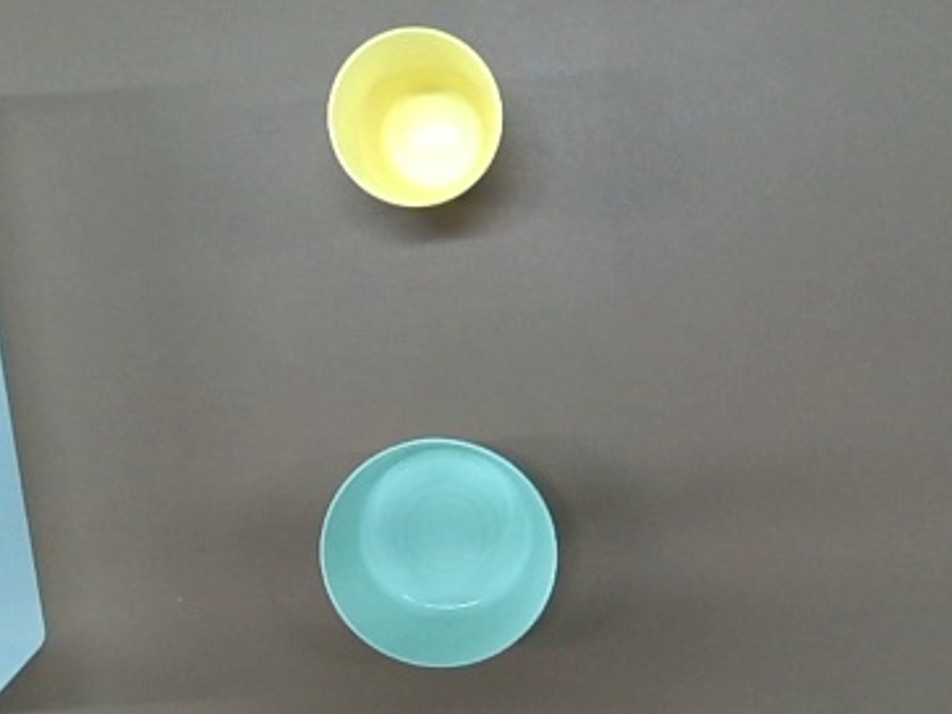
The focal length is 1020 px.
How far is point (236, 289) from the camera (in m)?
0.54
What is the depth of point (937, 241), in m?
0.53
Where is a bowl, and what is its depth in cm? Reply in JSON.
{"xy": [435, 553], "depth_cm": 55.3}
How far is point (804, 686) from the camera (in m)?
0.56
